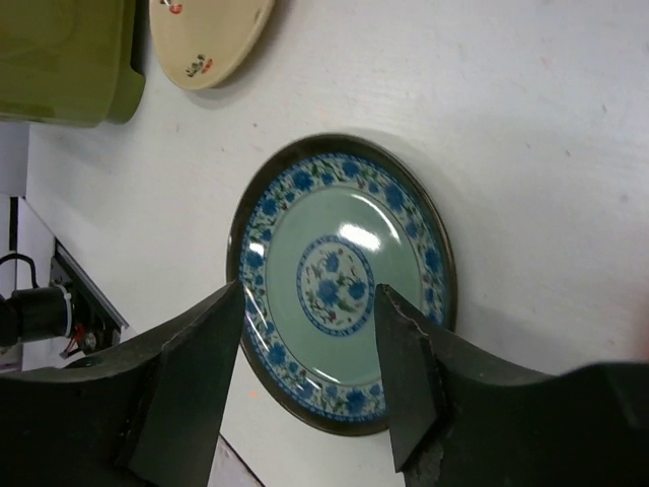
(1) left or right to line up w/ the beige plate at 204,38?
Solution: Left.
(2) My fingers vs the small blue-patterned plate at 335,220: how far apart, left to right?
Solution: 1.1 cm right.
(3) Report the distance the beige plate at 204,38 lies ahead of the fingertips along the gripper's heading.
Solution: 21.5 cm.
(4) Forward gap along the approach axis between gripper tips and the small blue-patterned plate at 335,220?
Solution: 6.3 cm.
